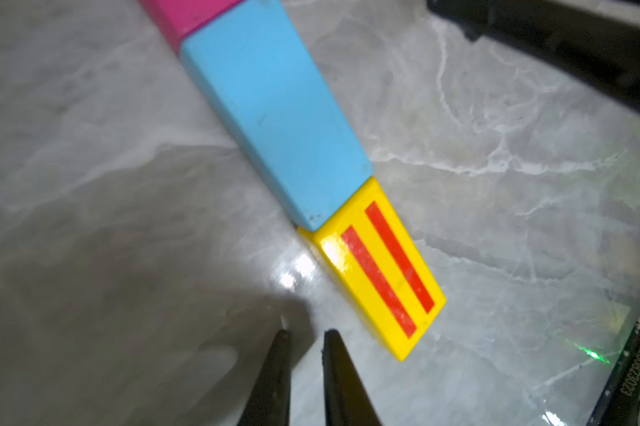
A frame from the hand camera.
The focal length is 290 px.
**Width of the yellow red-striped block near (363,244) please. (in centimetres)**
2.9 cm

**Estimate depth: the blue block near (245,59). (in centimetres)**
7.4 cm

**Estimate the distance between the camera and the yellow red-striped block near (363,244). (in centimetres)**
9.2 cm

